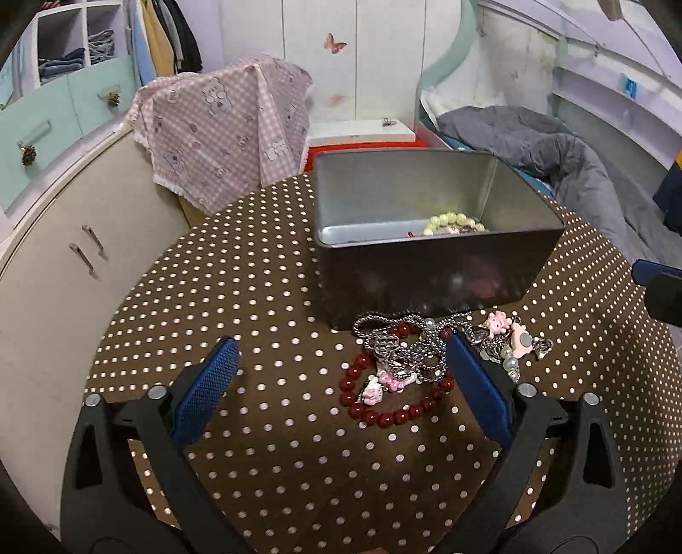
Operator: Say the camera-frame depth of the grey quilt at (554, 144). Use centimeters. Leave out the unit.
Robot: 71.1
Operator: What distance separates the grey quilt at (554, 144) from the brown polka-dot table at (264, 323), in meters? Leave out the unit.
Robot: 1.168
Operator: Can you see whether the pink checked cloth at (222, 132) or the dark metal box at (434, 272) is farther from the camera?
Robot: pink checked cloth
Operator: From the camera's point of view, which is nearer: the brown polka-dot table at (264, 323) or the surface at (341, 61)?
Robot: brown polka-dot table at (264, 323)
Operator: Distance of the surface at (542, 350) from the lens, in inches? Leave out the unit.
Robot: 4.9
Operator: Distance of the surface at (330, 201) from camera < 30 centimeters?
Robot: Yes.
